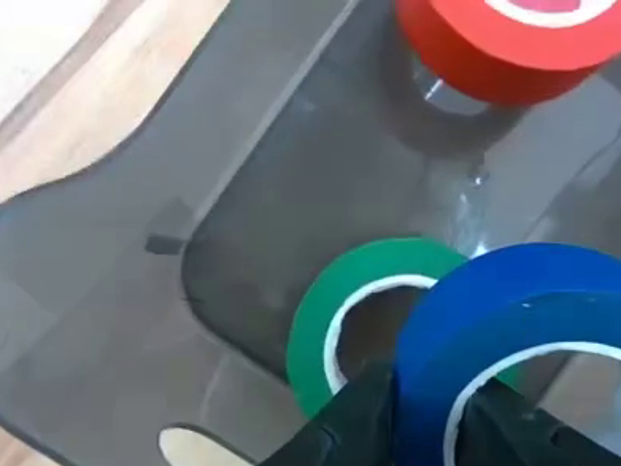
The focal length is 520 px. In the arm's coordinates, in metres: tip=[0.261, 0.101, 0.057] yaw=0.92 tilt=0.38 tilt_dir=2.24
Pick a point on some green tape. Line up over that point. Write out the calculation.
Green tape: pixel (393, 263)
Spot straight below the gripper: (422, 381)
Gap right in the picture ≈ 0.000 m
Gap up in the picture ≈ 0.029 m
Picture right, in the arm's axes = (cos(yaw), sin(yaw)) = (cos(0.92), sin(0.92)) = (0.606, 0.796)
Picture up, in the arm's axes = (-sin(yaw), cos(yaw)) = (-0.796, 0.606)
Move = gap right × picture right + gap up × picture up = 0.000 × (0.606, 0.796) + 0.029 × (-0.796, 0.606) = (-0.023, 0.018) m
New position = tip + move = (0.261, 0.101) + (-0.023, 0.018) = (0.238, 0.119) m
Length of the move = √((-0.023)² + 0.018²) = 0.029 m
Lined up before moving (within 0.02 m)? 0.029 ≥ 0.02, so no
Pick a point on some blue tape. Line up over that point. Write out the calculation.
Blue tape: pixel (537, 295)
Spot straight below the gripper: (422, 381)
Gap right in the picture ≈ 0.014 m
Gap up in the picture ≈ 0.018 m
Picture right, in the arm's axes = (cos(yaw), sin(yaw)) = (cos(0.92), sin(0.92)) = (0.606, 0.796)
Picture up, in the arm's axes = (-sin(yaw), cos(yaw)) = (-0.796, 0.606)
Move = gap right × picture right + gap up × picture up = 0.014 × (0.606, 0.796) + 0.018 × (-0.796, 0.606) = (-0.006, 0.022) m
New position = tip + move = (0.261, 0.101) + (-0.006, 0.022) = (0.255, 0.123) m
Length of the move = √((-0.006)² + 0.022²) = 0.023 m
Lined up before moving (within 0.02 m)? 0.023 ≥ 0.02, so no
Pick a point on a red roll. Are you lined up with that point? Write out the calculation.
Red roll: pixel (513, 50)
Spot straight below the gripper: (422, 381)
Gap right in the picture ≈ 0.024 m
Gap up in the picture ≈ 0.076 m
Picture right, in the arm's axes = (cos(yaw), sin(yaw)) = (cos(0.92), sin(0.92)) = (0.606, 0.796)
Picture up, in the arm's axes = (-sin(yaw), cos(yaw)) = (-0.796, 0.606)
Move = gap right × picture right + gap up × picture up = 0.024 × (0.606, 0.796) + 0.076 × (-0.796, 0.606) = (-0.046, 0.065) m
New position = tip + move = (0.261, 0.101) + (-0.046, 0.065) = (0.215, 0.166) m
Length of the move = √((-0.046)² + 0.065²) = 0.080 m
Lined up (within 0.02 m)? 0.080 ≥ 0.02, so no
